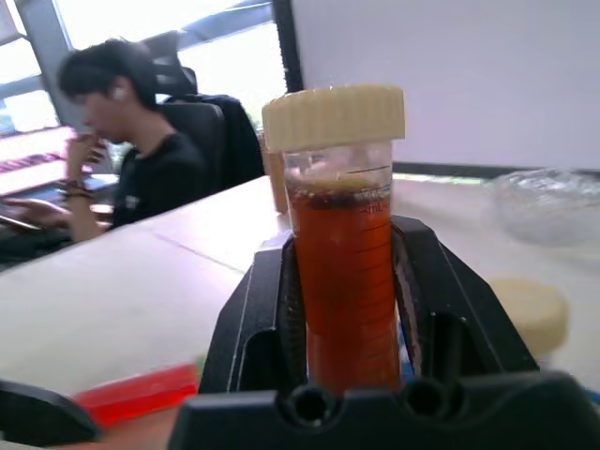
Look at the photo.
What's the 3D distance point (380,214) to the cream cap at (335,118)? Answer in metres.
About 0.024 m.
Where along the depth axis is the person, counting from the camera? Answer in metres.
About 1.023 m.
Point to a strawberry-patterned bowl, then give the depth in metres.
Not in this picture.
